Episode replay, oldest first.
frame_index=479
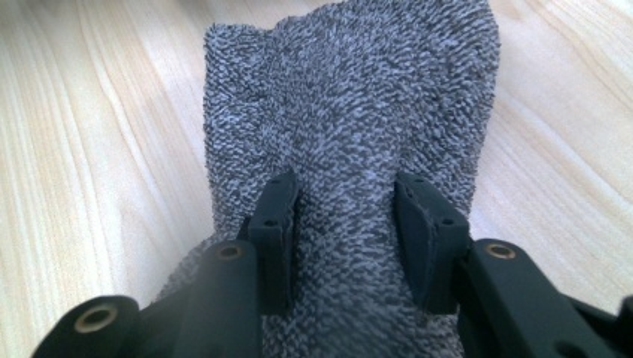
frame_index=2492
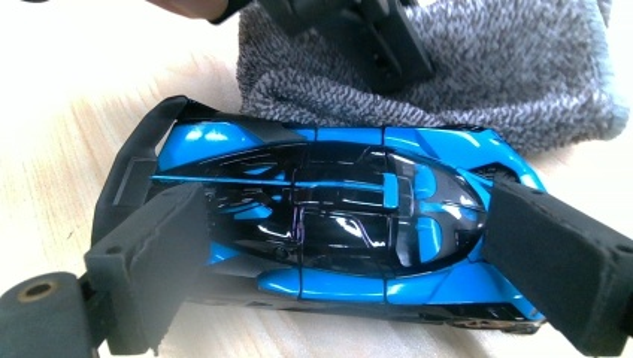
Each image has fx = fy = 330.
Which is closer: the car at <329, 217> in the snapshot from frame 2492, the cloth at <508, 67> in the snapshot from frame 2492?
car
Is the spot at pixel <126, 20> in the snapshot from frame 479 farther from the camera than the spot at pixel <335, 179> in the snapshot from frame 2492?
Yes
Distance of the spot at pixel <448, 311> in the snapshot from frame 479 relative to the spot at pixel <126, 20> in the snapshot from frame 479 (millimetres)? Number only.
208
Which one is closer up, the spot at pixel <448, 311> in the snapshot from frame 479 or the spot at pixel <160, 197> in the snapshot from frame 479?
spot at pixel <448, 311> in the snapshot from frame 479
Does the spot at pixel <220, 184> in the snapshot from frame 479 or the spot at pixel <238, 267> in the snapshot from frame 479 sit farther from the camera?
spot at pixel <220, 184> in the snapshot from frame 479
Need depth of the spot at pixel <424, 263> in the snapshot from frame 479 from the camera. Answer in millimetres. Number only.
73
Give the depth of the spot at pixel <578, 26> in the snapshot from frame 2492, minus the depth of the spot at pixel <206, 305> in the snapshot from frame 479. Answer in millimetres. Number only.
54
